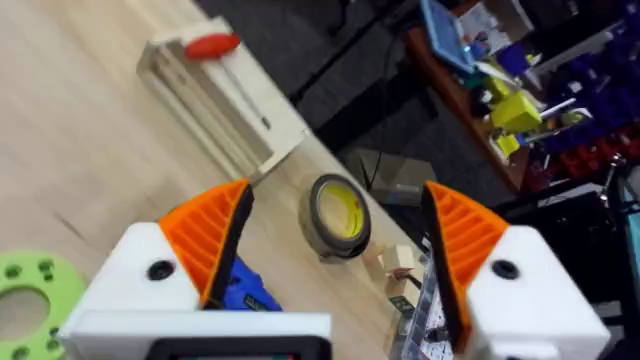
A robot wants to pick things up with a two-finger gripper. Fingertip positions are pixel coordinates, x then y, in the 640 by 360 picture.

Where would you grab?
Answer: [[338, 232], [354, 264]]

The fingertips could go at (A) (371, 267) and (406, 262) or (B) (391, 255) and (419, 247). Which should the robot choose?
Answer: A

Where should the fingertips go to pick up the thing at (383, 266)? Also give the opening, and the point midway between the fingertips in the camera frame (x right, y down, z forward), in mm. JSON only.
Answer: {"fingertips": [[382, 242], [395, 282]], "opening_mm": 56, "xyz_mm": [89, 122, 507]}

